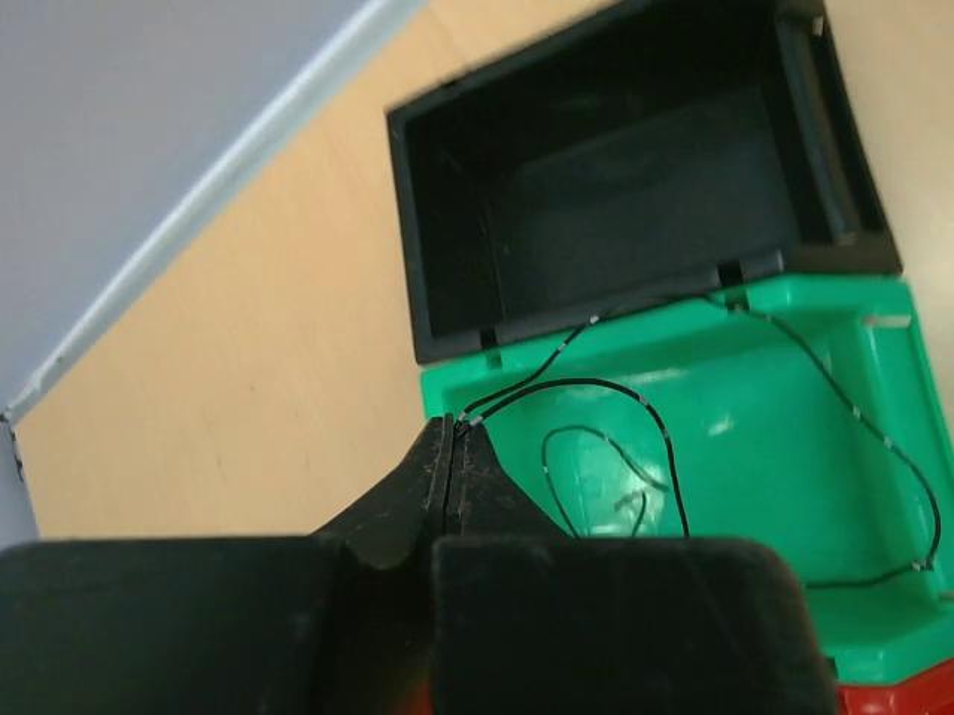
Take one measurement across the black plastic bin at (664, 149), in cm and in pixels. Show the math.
Real size ≈ 17.8 cm
Edges: (398, 206), (851, 119)
Size in the image = √((851 − 398)² + (206 − 119)²) = 461 px
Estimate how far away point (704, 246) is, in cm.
26.6
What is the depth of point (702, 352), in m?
0.240
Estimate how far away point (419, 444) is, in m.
0.122
